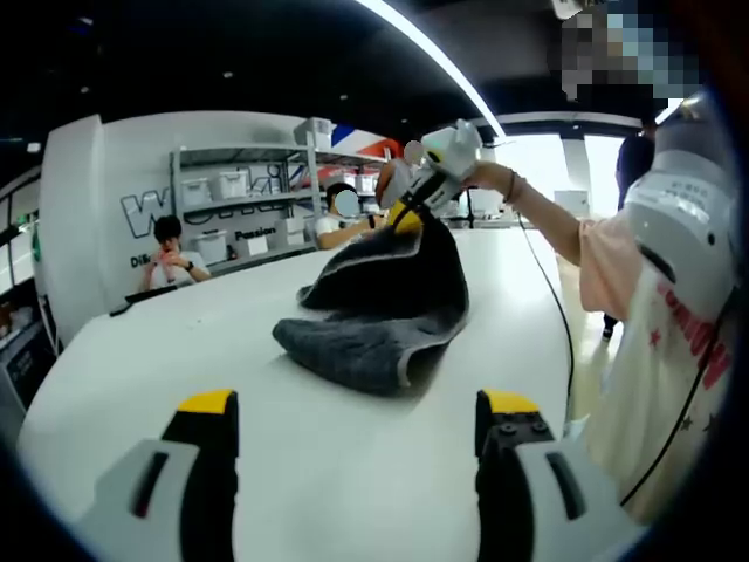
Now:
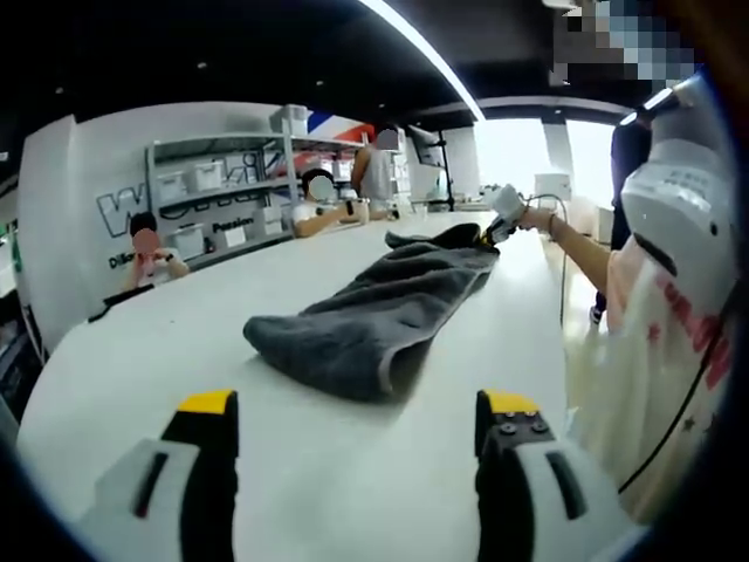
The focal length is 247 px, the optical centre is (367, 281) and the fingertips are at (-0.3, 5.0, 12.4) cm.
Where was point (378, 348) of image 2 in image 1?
[397, 348]
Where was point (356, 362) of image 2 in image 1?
[377, 360]
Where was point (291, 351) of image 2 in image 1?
[319, 351]
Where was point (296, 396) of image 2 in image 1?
[319, 392]
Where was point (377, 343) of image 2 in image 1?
[396, 344]
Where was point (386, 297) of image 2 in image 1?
[406, 306]
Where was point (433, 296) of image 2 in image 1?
[449, 306]
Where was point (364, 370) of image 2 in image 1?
[385, 367]
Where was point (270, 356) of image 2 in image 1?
[298, 355]
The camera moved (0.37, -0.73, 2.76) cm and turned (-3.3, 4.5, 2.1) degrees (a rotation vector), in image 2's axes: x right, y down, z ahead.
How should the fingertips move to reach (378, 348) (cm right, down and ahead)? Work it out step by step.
Same point in image 1: (397, 348)
Lens distortion: small
With the camera's turn undone = (397, 348) rotated by (3.3, -4.5, -2.1) degrees = (379, 332)
Disparity in y = 332 - 348 = -16 px
Pixels from centre = 332 - 281 = 51 px
Depth = (focal length · move down - pixels from centre · move ahead) / disparity = (247 · (-0.73) - 51 · 2.76) / (-16) = (-180.31 - 140.76) / (-16) = -321.07 / (-16) = 20.1 cm
Right of the camera = (x - centre x) · depth / focal length = (378 - 367) · 20.1 / 247 = 0.9 cm
Down from the camera = (y - centre y) · depth / focal length = (348 - 281) · 20.1 / 247 = 5.5 cm
From the fingertips = (right, down, depth) - fingertips = (0.9, 5.5, 20.1) - (-0.3, 5.0, 12.4) = (1.2, 0.5, 7.7) cm
If I closed now, would that point be between the fingertips? no
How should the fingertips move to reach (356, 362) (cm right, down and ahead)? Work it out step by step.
Same point in image 1: (377, 360)
Lens distortion: small
With the camera's turn undone = (377, 360) rotated by (3.3, -4.5, -2.1) degrees = (360, 344)
Disparity in y = 344 - 362 = -18 px
Pixels from centre = 344 - 281 = 63 px
Depth = (focal length · move down - pixels from centre · move ahead) / disparity = (247 · (-0.73) - 63 · 2.76) / (-18) = (-180.31 - 173.88) / (-18) = -354.19 / (-18) = 19.7 cm
Right of the camera ≈ -1.0 cm
Down from the camera ≈ 6.7 cm
From the fingertips = (right, down, depth) - fingertips = (-1.0, 6.7, 19.7) - (-0.3, 5.0, 12.4) = (-0.7, 1.7, 7.3) cm
If I closed now, would that point be between the fingertips? no
